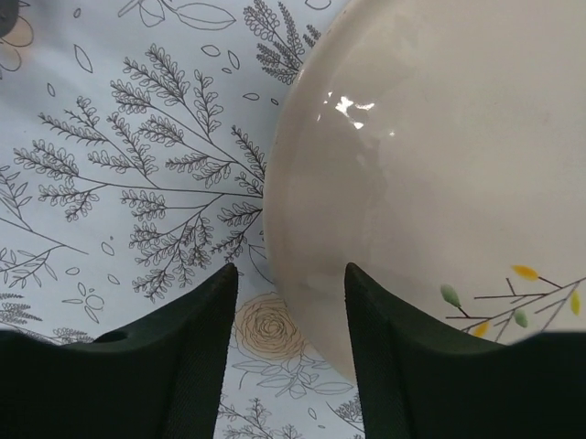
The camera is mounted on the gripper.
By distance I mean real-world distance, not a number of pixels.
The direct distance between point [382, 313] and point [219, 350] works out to 5.1 cm.
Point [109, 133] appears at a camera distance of 13.9 cm.
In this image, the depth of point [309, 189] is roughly 14.6 cm.
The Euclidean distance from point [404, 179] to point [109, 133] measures 11.8 cm.
